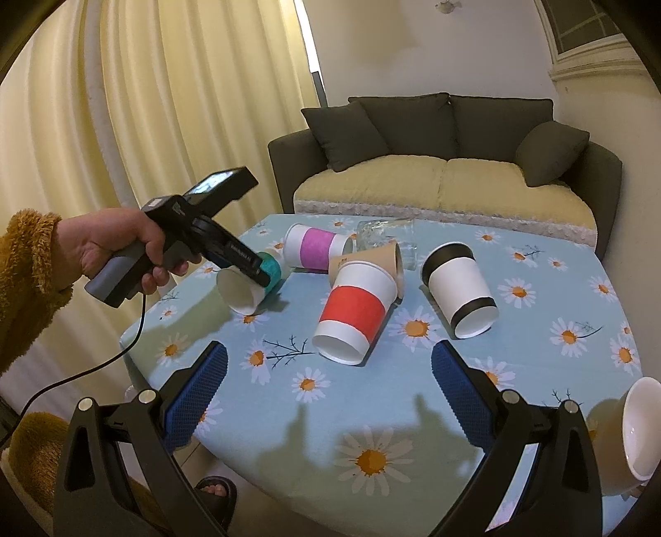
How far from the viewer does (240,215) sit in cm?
109.0

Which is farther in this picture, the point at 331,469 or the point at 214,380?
the point at 331,469

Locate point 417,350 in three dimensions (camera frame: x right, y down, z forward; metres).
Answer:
(0.094, 0.080, 0.248)

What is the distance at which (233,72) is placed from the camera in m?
0.84

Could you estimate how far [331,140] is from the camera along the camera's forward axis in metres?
0.97

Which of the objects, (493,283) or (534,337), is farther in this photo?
(493,283)

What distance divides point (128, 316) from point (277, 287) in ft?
2.38

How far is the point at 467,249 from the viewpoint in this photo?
0.871 ft

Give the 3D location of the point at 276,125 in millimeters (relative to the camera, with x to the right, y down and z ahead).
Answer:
(-272, -783, 1154)

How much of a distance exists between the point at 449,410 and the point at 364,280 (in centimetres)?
15.3

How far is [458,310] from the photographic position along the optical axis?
22.5 centimetres

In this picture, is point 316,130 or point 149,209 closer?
point 149,209

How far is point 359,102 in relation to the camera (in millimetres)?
1093

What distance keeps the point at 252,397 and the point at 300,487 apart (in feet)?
0.36

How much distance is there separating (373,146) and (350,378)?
43.38 inches

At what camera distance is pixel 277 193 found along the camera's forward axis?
125.6 cm

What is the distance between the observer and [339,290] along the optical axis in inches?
10.10

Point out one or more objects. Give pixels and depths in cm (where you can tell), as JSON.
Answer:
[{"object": "dark sofa", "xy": [446, 165], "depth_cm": 90.2}, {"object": "white ceramic cup", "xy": [636, 430]}]
